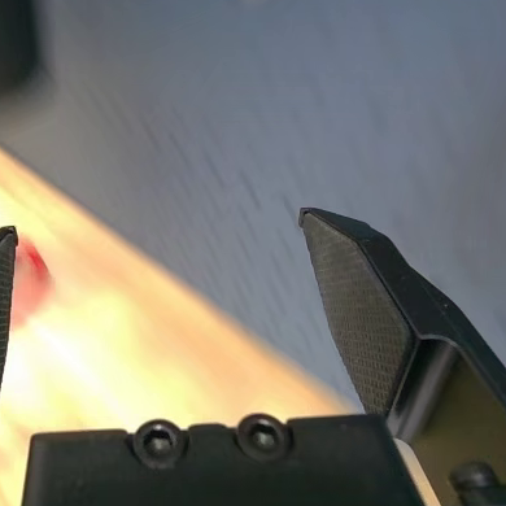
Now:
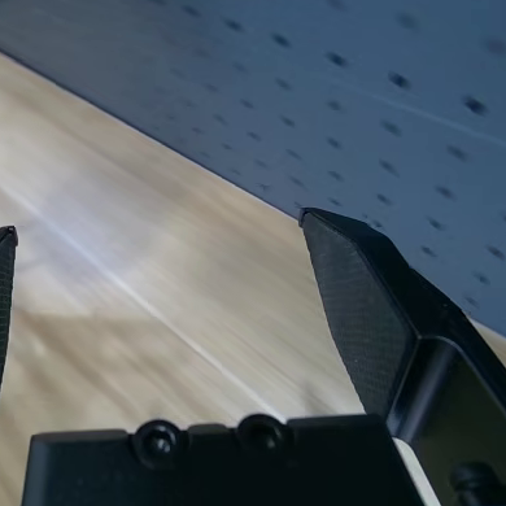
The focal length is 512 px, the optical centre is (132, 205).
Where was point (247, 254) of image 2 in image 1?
[144, 316]
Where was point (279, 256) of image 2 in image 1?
[170, 319]
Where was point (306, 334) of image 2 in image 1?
[185, 386]
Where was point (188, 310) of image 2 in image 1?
[89, 360]
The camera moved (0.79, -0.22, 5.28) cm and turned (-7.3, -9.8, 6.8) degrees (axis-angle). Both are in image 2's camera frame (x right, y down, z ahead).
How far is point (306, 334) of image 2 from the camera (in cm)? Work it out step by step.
Match in image 1: (185, 386)
Lens distortion: small
With the camera's turn undone = (185, 386) rotated by (7.3, 9.8, -6.8) degrees = (290, 308)
Shift in y = 308 - 334 = -26 px
Pixels from centre = 308 - 205 = 103 px
Depth = (focal length * move down - pixels from centre * move ahead) / shift = (512 * (-0.22) - 103 * 5.28) / (-26) = (-112.64 - 543.84) / (-26) = -656.48 / (-26) = 25.2 cm
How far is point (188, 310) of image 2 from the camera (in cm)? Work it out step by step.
Match in image 1: (89, 360)
Lens distortion: small
With the camera's turn undone = (89, 360) rotated by (7.3, 9.8, -6.8) degrees = (191, 290)
Shift in y = 290 - 310 = -20 px
Pixels from centre = 290 - 205 = 85 px
Depth = (focal length * move down - pixels from centre * move ahead) / shift = (512 * (-0.22) - 85 * 5.28) / (-20) = (-112.64 - 448.8) / (-20) = -561.44 / (-20) = 28.1 cm
